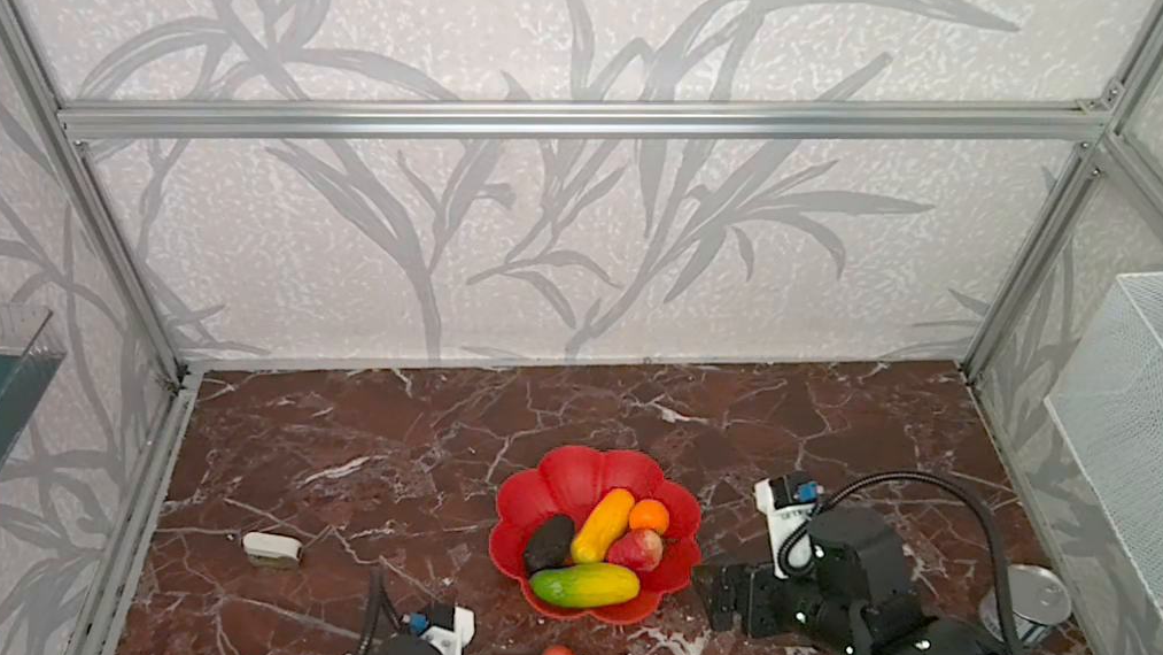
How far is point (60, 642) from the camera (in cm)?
100.6
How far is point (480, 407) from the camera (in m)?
1.193
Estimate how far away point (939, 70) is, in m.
0.949
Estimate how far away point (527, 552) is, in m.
0.983
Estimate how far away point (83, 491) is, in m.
1.059
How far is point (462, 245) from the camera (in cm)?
112.6
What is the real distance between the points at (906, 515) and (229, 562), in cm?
85.1
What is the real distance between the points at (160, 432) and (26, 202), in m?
0.373
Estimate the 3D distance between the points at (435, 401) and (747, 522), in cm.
46.0
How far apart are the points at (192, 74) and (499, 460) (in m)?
0.579
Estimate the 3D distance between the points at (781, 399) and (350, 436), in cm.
60.8
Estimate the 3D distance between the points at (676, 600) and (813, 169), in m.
0.558
